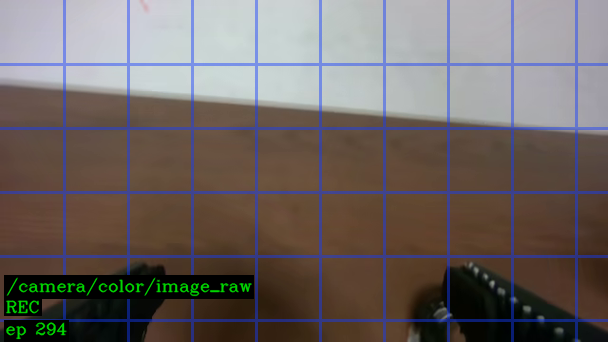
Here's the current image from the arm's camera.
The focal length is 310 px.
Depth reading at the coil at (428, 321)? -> ~32.9 cm
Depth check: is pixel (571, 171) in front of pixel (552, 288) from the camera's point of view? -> no
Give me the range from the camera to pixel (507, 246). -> ~44.6 cm
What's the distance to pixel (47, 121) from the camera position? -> ~51.4 cm
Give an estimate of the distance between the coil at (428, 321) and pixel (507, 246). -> ~20.7 cm
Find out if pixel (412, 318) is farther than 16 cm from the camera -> yes
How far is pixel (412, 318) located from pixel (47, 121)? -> ~63.2 cm
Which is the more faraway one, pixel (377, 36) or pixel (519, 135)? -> pixel (519, 135)
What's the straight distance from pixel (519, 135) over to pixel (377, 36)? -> ~42.0 cm
